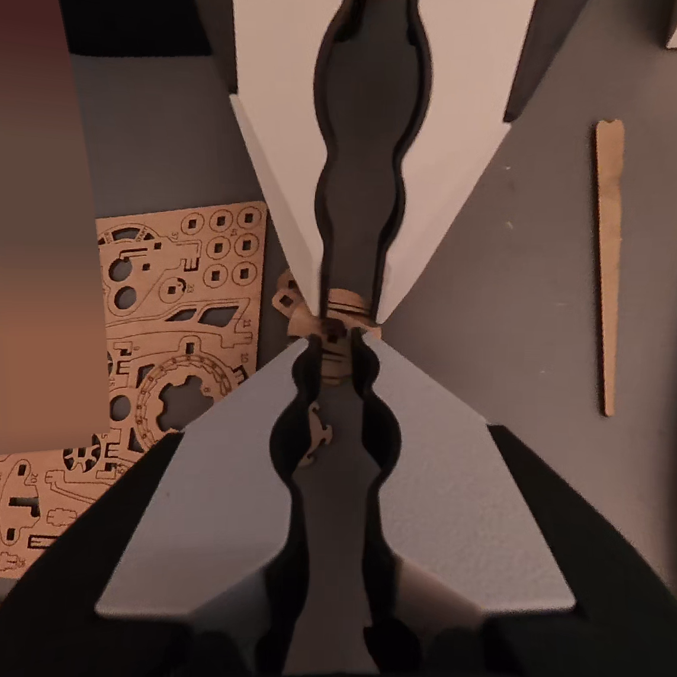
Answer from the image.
[request] How far back from the lens is the wooden stick seen at x=609, y=272? Use meters. Tell me briefly.
[reply] The distance between the lens and the wooden stick seen at x=609, y=272 is 0.157 m.
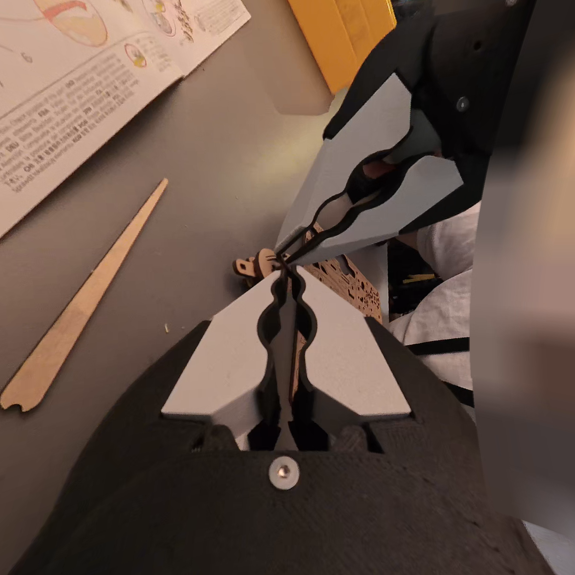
[request] How far back from the lens is the yellow box seen at x=341, y=27? Use meters. Tell me briefly.
[reply] The distance between the lens and the yellow box seen at x=341, y=27 is 0.343 m.
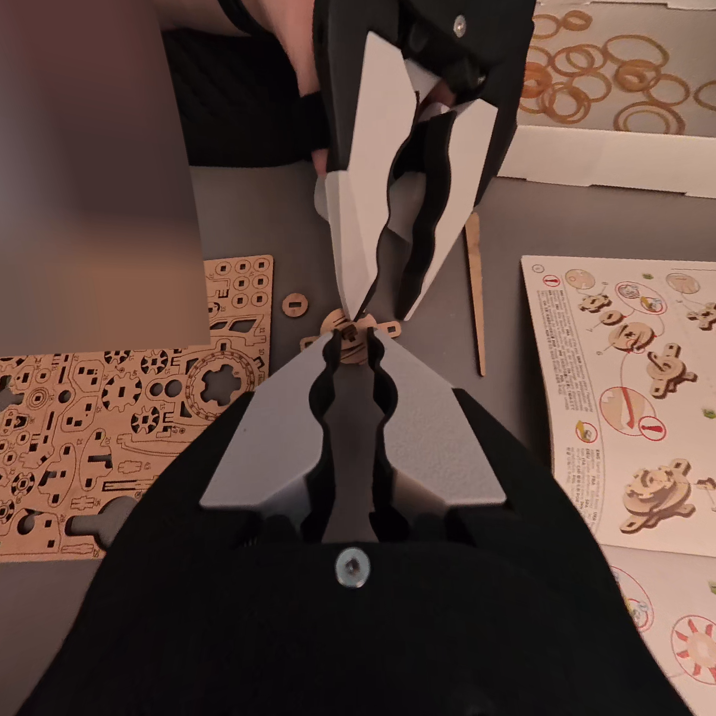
[request] How far back from the lens is the wooden assembly seen at x=351, y=345? Use meters. Tell me briefly.
[reply] The distance between the lens and the wooden assembly seen at x=351, y=345 is 0.162 m.
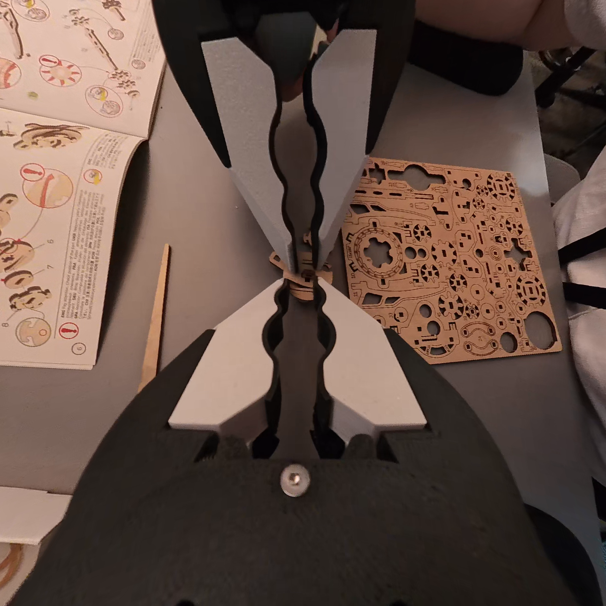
[request] How far back from the lens is the open instruction booklet seen at x=65, y=196? Use meters. Tell me briefly.
[reply] The distance between the lens and the open instruction booklet seen at x=65, y=196 is 0.136 m.
